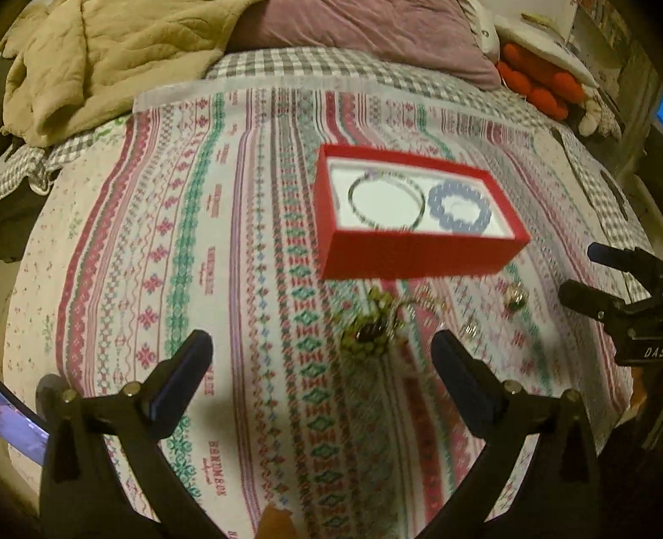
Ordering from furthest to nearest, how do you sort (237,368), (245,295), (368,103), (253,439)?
1. (368,103)
2. (245,295)
3. (237,368)
4. (253,439)

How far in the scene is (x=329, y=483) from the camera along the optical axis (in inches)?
4.53

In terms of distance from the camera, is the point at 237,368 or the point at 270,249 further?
the point at 270,249

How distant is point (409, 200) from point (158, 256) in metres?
0.209

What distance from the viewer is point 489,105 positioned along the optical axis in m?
0.420

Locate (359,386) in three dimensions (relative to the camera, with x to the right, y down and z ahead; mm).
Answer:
(19, 75, 155)

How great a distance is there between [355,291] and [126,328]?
17.9cm

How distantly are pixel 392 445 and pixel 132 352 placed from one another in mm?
188

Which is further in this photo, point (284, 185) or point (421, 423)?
point (284, 185)

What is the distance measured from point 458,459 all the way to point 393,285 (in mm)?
148

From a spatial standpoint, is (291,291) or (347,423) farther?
(291,291)

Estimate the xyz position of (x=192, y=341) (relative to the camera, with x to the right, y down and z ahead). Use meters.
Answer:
(-0.058, 0.031, 0.095)

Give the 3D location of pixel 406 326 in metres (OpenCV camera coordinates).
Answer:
(0.056, 0.043, 0.186)

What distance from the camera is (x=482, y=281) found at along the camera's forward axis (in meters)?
0.218

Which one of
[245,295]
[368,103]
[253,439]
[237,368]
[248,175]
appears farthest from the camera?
[368,103]

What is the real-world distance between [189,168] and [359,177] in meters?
0.177

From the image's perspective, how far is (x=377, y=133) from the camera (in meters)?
0.317

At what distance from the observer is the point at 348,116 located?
33.1 centimetres

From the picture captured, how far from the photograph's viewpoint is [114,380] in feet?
0.420

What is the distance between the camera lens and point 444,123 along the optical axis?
1.168ft

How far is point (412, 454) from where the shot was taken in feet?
0.434

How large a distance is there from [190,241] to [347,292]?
0.431 ft

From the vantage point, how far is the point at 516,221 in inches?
7.51
